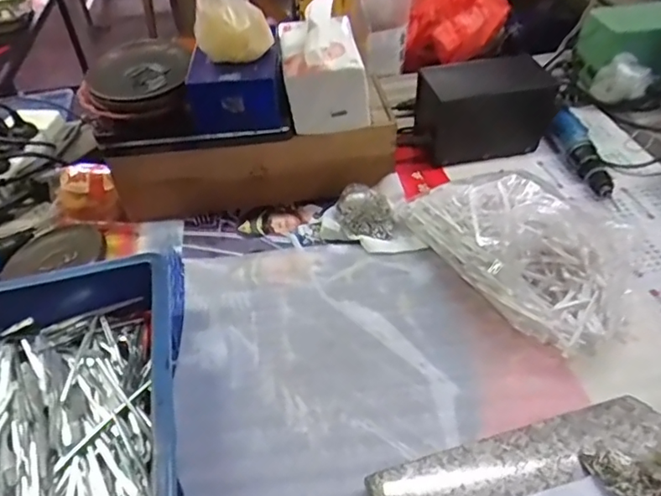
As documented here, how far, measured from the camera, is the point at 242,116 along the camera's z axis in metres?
0.603

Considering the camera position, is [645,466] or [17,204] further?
[17,204]

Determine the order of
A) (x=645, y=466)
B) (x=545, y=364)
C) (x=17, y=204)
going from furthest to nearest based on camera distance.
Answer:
(x=17, y=204) → (x=545, y=364) → (x=645, y=466)

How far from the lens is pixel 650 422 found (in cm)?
42.1

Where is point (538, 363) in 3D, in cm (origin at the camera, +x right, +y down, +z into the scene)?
(19.1, 10.6, 50.1)

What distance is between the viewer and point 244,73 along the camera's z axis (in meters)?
0.562

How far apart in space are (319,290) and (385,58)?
0.556m

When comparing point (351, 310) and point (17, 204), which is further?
point (17, 204)

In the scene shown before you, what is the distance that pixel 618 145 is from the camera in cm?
75.5

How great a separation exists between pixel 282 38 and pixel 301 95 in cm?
11.1

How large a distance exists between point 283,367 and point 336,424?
0.080 meters

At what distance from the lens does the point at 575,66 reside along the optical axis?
2.932 ft

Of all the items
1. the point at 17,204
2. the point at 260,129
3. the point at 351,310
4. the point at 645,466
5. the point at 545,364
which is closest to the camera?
the point at 645,466

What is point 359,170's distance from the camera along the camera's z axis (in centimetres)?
67.7

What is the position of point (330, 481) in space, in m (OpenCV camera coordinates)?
(0.000, 0.183, 0.429)

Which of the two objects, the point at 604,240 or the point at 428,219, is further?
the point at 428,219

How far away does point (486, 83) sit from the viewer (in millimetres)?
744

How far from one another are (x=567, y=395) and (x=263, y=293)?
0.311 m

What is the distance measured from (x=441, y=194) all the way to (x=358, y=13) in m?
0.485

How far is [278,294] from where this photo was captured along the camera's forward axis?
0.587 metres

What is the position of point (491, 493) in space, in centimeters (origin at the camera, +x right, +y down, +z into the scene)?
(11.4, 17.3, 38.7)

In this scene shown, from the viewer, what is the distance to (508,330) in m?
0.520

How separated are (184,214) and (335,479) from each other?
1.352 ft
